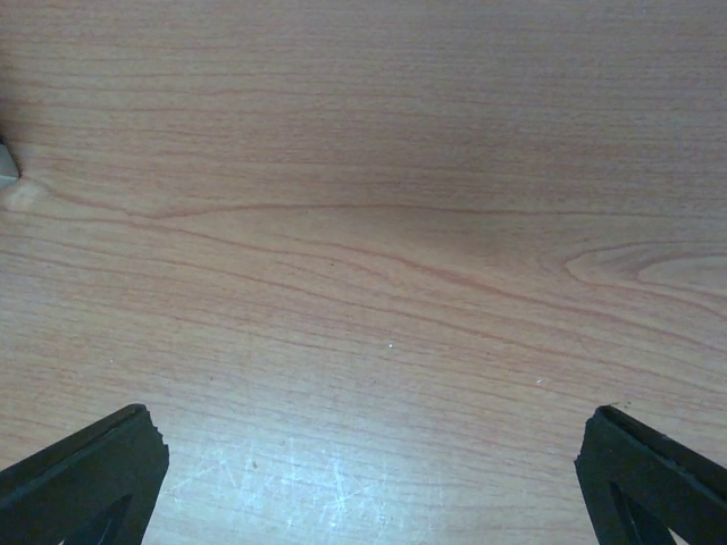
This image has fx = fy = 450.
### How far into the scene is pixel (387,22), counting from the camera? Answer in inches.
6.8 in

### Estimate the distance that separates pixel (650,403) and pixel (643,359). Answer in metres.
0.017 m

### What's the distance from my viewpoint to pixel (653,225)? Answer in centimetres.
16.4 cm

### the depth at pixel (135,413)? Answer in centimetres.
8.3 cm

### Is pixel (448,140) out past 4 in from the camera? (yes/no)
yes

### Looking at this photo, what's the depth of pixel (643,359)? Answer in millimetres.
167 mm

